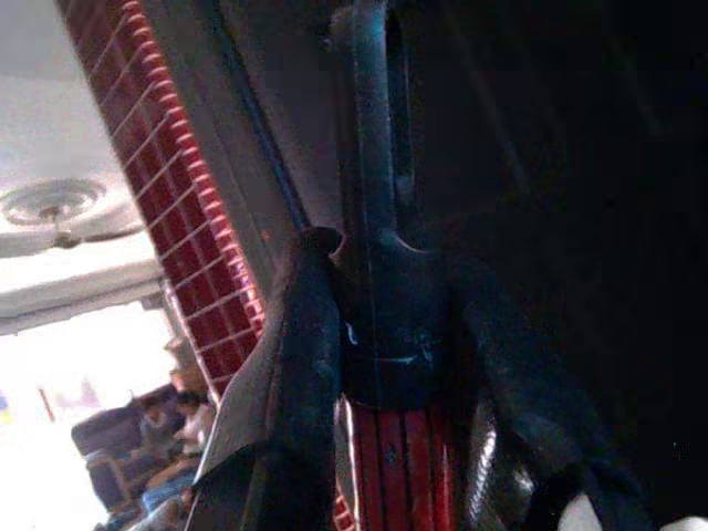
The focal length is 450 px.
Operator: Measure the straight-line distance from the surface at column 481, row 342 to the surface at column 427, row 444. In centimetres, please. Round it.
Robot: 3cm
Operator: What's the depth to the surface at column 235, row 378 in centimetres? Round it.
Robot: 7cm
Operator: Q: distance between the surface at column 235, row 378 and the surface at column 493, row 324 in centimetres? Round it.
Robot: 4cm
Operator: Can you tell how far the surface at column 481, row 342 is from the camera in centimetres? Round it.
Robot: 7cm
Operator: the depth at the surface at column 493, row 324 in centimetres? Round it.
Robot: 7cm
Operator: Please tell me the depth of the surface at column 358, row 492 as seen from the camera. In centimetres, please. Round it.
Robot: 9cm
